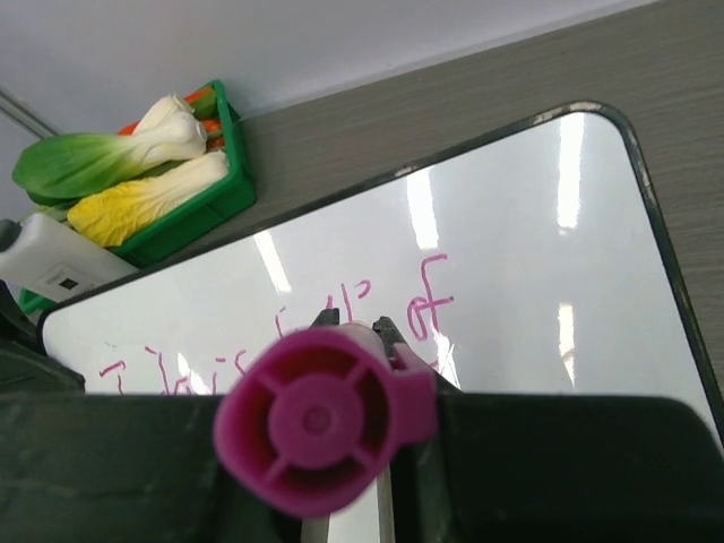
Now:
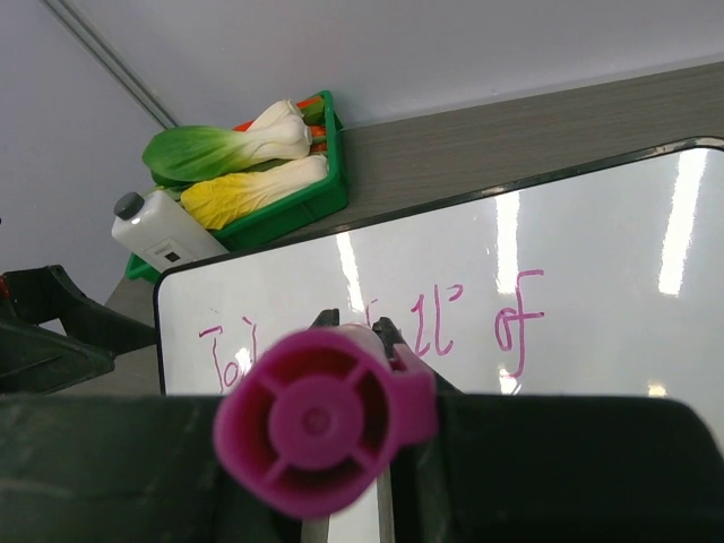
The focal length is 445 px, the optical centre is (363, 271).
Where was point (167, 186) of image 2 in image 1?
[50, 205]
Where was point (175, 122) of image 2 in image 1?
[54, 131]
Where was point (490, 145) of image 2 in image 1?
[392, 121]
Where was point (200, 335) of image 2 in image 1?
[101, 374]
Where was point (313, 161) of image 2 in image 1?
[212, 158]
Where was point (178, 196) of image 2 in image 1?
[63, 215]
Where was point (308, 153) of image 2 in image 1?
[204, 150]
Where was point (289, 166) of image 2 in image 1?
[185, 167]
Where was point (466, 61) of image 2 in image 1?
[357, 36]
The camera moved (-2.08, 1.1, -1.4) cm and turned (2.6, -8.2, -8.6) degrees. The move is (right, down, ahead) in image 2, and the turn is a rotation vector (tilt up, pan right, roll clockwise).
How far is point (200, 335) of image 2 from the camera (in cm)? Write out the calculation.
Same point in image 1: (101, 374)
Lens distortion: small
With the camera's turn undone = (101, 374) rotated by (-2.6, 8.2, 8.6) degrees = (166, 354)
Parallax in x = 166 - 200 = -34 px
Pixels from centre = 166 - 363 = -197 px
Depth = (focal length * move right - pixels from centre * move ahead) / parallax = (445 * (-2.08) - (-197) * (-1.4)) / (-34) = (-925.6 - 275.8) / (-34) = -1201.4 / (-34) = 35.3 cm
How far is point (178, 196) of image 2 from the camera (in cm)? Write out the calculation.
Same point in image 1: (63, 215)
Lens distortion: small
With the camera's turn undone = (63, 215) rotated by (-2.6, 8.2, 8.6) degrees = (158, 203)
Parallax in x = 158 - 178 = -20 px
Pixels from centre = 158 - 363 = -205 px
Depth = (focal length * move right - pixels from centre * move ahead) / parallax = (445 * (-2.08) - (-205) * (-1.4)) / (-20) = (-925.6 - 287) / (-20) = -1212.6 / (-20) = 60.6 cm
